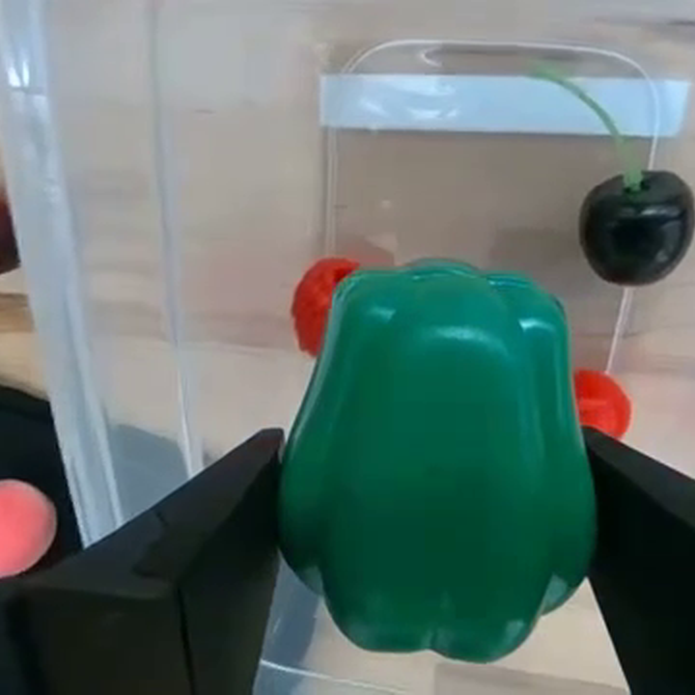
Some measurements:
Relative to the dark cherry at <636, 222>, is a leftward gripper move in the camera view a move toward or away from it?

away from

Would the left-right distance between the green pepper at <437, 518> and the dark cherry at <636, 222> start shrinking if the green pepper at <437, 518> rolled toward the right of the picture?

yes

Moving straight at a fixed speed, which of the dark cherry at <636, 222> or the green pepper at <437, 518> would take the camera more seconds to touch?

the dark cherry

